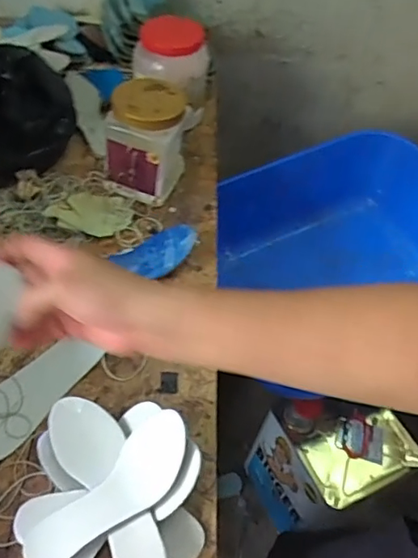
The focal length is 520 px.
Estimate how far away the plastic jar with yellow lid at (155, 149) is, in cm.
89.3
